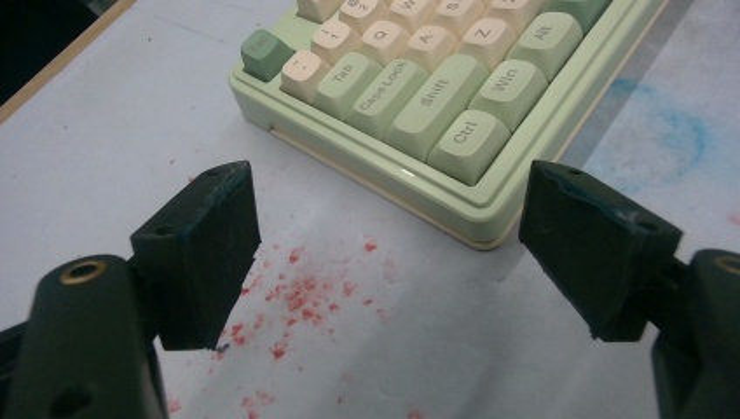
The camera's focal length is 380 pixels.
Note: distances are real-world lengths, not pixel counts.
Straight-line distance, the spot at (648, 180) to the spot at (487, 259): 2.3in.
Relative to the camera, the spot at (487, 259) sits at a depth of 5.0in.
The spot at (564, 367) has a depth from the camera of 4.2in.
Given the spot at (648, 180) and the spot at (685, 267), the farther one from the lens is the spot at (648, 180).
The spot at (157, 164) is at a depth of 8.3in.
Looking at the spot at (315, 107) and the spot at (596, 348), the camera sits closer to the spot at (596, 348).
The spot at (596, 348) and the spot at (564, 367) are 0.4in apart.
